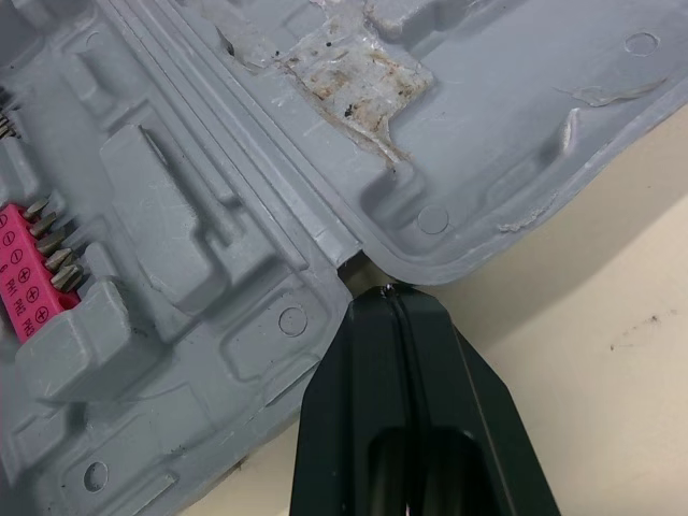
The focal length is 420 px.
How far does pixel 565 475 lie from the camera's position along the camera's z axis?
0.309 feet

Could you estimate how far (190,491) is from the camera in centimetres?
9.1

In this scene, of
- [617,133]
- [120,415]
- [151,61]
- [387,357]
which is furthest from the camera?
[151,61]

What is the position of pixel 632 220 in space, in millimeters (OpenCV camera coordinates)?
(69, -9, 105)

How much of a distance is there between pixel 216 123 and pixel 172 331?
0.06 meters

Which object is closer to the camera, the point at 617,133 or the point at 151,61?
the point at 617,133

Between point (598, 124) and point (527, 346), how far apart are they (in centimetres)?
5.5

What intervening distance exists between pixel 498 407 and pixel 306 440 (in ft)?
0.10

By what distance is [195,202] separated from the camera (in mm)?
121

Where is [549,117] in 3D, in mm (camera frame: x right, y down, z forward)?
(51, -36, 110)

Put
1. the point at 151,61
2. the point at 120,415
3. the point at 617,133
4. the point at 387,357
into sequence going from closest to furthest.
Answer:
the point at 387,357 < the point at 617,133 < the point at 120,415 < the point at 151,61

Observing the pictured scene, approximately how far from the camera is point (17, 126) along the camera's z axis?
0.527 feet

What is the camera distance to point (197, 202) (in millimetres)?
121

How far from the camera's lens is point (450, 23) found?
0.408 feet

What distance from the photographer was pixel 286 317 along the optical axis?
4.22 inches

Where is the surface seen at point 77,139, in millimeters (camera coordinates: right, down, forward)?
(-98, -43, 150)

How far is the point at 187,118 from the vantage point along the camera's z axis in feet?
0.42

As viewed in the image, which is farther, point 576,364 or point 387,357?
point 576,364

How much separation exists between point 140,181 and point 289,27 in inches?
2.79

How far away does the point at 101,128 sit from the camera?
0.15 meters

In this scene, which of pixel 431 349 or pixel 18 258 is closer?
pixel 431 349

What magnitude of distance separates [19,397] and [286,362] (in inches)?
3.16

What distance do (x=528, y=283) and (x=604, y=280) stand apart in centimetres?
1.8
